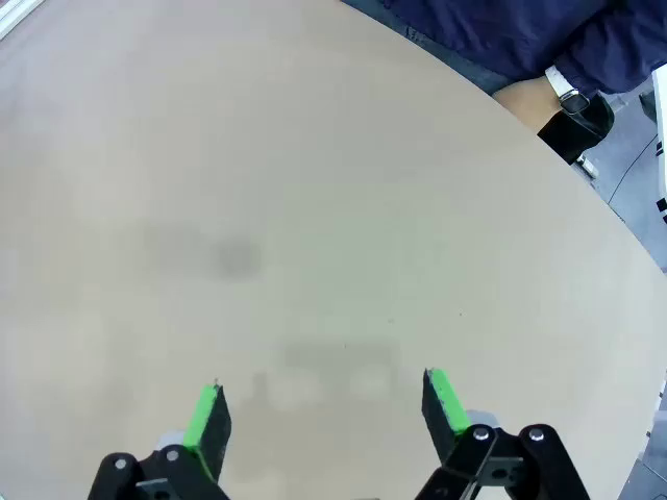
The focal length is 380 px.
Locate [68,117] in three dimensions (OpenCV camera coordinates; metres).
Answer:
(-0.217, -0.115, 0.239)

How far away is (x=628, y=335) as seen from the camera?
296 millimetres

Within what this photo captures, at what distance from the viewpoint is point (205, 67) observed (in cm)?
26.2

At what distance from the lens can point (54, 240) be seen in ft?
0.75

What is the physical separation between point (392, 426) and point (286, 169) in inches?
7.85

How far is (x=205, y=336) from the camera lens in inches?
9.42

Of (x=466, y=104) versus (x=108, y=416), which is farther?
(x=466, y=104)

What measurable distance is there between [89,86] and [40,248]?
0.14 meters

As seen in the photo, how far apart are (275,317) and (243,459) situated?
105 mm

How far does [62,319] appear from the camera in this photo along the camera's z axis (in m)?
0.22

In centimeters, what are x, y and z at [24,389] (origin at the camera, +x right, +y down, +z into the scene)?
(-24.1, 10.2, 20.8)

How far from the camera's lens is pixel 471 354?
266 millimetres

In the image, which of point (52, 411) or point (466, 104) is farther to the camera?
point (466, 104)

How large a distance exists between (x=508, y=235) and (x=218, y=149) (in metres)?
0.23

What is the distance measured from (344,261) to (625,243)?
11.78 inches

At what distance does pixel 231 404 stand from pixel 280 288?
0.286ft

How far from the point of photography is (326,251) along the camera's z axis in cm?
25.9

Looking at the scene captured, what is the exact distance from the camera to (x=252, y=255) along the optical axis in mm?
251

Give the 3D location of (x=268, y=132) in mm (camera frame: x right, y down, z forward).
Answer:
(-48, -91, 263)

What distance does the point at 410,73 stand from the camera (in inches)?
11.36

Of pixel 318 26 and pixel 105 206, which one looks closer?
pixel 105 206
